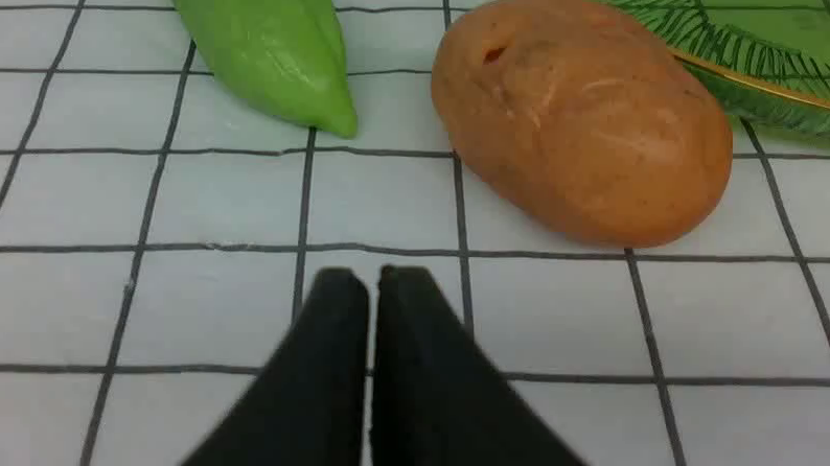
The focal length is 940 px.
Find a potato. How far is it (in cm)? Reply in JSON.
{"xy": [586, 127], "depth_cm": 23.8}
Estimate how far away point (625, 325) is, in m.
0.258
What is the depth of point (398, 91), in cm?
33.0
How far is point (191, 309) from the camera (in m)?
0.264
